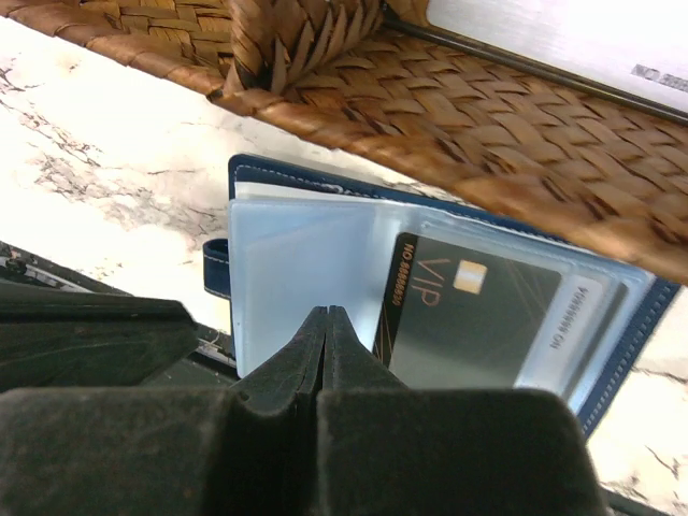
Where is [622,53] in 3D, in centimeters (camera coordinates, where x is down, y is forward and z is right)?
(-5.3, 10.7, 7.1)

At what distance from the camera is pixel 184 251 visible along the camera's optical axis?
200mm

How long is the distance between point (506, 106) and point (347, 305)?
9.8 centimetres

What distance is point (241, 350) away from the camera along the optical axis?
0.583 ft

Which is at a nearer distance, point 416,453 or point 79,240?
point 416,453

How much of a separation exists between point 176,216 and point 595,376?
18.3 cm

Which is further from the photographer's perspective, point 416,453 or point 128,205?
point 128,205

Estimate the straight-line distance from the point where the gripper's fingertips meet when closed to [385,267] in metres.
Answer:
0.029

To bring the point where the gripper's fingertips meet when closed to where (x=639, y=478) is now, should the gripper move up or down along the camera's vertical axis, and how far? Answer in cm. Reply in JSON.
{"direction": "down", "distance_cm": 6.7}

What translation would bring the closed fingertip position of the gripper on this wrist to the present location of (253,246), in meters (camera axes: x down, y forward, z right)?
(-0.025, 0.009, -0.029)

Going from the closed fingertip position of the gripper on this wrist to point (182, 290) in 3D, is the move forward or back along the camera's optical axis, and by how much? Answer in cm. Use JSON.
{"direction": "forward", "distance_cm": 6.3}

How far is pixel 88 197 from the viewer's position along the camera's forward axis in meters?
0.207

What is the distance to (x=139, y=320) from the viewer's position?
4.93 inches

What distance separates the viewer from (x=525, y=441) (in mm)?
31

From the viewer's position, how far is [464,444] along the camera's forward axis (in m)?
0.031

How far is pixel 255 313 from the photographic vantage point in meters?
0.170

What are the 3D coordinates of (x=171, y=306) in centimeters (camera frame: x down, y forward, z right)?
(1.5, 13.6, -5.7)

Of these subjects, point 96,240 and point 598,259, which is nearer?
point 598,259

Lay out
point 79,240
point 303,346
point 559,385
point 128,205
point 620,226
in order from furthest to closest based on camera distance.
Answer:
point 79,240, point 128,205, point 559,385, point 303,346, point 620,226

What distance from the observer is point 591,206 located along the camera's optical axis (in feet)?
0.219

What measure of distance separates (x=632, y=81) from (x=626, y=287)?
0.207 feet

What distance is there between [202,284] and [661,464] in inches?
8.16

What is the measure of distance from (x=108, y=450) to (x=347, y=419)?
0.018 metres

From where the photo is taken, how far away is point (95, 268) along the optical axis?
230 millimetres

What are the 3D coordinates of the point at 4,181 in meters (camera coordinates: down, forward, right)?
(-0.043, 0.225, -0.185)

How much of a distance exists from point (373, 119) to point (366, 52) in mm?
44

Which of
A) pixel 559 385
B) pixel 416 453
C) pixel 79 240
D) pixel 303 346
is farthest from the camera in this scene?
pixel 79 240
